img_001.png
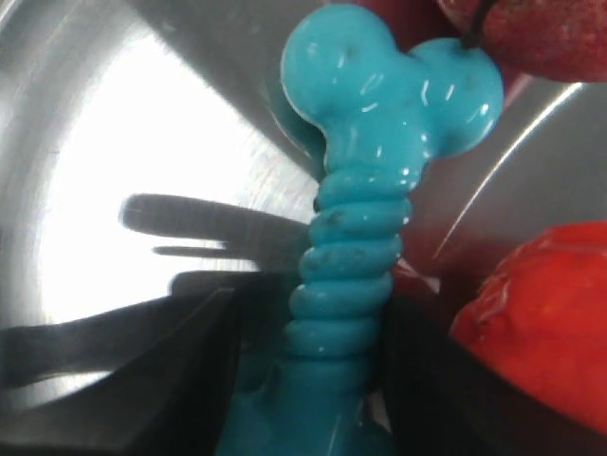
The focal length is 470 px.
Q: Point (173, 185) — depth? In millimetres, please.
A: It's roughly 125 mm from the lens.
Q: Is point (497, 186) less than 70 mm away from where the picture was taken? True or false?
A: False
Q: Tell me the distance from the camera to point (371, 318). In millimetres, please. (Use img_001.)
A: 113 mm or so.
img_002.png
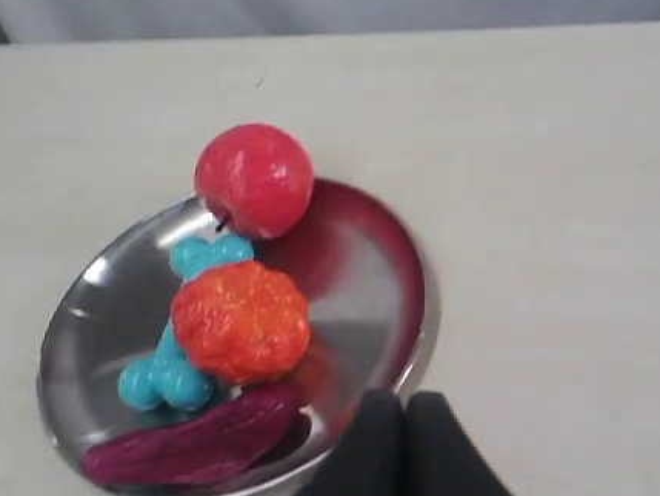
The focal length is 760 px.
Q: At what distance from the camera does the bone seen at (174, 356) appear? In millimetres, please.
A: Roughly 466 mm.
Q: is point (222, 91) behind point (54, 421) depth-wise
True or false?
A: True
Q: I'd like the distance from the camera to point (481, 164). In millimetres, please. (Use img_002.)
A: The camera is 556 mm from point (481, 164).
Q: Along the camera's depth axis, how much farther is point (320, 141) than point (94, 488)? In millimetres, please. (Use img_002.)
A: Around 165 mm, I think.
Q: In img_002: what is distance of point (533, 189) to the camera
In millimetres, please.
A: It's 525 mm away.
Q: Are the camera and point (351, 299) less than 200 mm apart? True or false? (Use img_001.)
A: True
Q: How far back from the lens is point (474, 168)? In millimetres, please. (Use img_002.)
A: It's 555 mm away.
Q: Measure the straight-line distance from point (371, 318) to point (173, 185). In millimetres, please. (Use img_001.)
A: My estimate is 62 mm.
